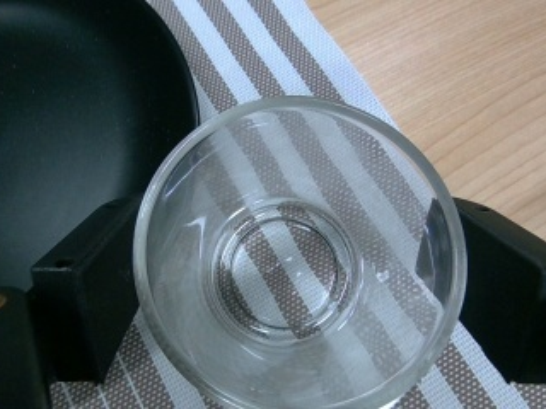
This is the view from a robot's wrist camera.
the matte black plate @ x=5, y=128 z-depth: 17.0 centimeters
the spot at pixel x=325, y=220 depth: 14.7 centimeters
closest between the spot at pixel x=482, y=244 and the spot at pixel x=128, y=28: The spot at pixel x=482, y=244
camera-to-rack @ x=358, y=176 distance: Rack not found
